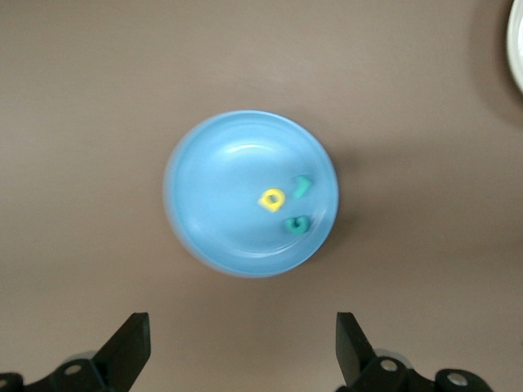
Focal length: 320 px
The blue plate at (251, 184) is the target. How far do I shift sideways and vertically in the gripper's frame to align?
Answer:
0.005 metres to the left; 0.061 metres up
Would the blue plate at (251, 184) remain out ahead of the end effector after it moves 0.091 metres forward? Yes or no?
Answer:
yes
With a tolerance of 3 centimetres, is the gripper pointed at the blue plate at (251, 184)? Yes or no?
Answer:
no
